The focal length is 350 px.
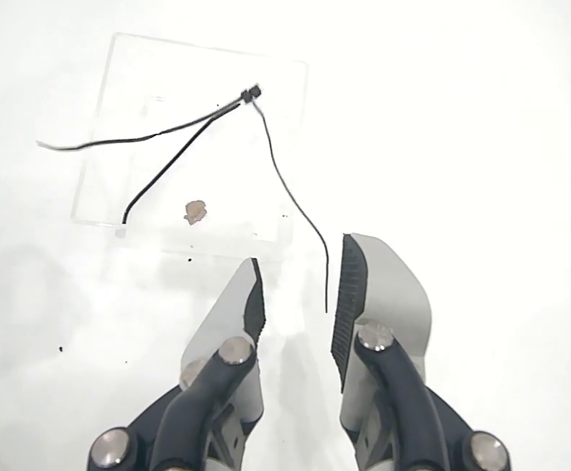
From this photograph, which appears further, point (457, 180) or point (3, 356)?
point (457, 180)

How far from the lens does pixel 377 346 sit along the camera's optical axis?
76 mm

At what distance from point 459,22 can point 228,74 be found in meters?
0.175

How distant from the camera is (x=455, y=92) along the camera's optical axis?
0.228 meters

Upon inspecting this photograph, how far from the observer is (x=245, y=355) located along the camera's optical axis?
3.23 inches

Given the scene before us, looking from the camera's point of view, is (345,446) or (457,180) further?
(457,180)

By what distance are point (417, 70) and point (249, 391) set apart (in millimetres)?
231

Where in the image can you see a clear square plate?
[149, 72]

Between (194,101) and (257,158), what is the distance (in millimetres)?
52

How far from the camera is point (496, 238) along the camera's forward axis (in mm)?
207

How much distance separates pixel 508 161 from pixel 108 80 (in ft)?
0.846

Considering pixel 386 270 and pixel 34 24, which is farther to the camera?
pixel 34 24

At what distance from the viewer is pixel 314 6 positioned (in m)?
0.234

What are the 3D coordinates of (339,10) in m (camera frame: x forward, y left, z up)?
(0.235, -0.036, 0.153)

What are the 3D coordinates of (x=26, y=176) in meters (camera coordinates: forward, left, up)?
(0.192, 0.140, 0.030)

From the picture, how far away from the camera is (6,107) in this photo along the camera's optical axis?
20.0 cm

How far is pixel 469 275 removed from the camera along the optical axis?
20.0 centimetres

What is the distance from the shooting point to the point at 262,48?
223 millimetres
